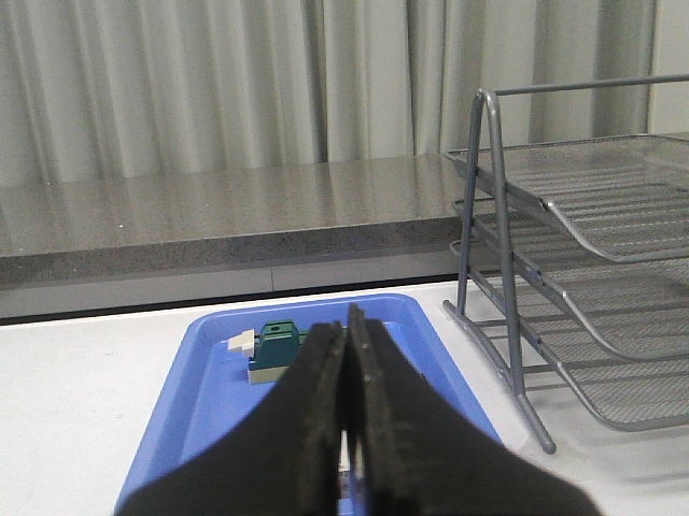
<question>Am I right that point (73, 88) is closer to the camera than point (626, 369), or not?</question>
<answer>no</answer>
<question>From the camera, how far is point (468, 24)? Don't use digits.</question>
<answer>one hundred twenty-seven centimetres</answer>
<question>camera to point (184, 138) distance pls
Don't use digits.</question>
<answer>one hundred twenty-seven centimetres</answer>
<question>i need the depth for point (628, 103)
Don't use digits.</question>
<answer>one hundred thirty-seven centimetres</answer>
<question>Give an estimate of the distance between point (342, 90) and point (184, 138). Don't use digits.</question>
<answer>forty centimetres</answer>
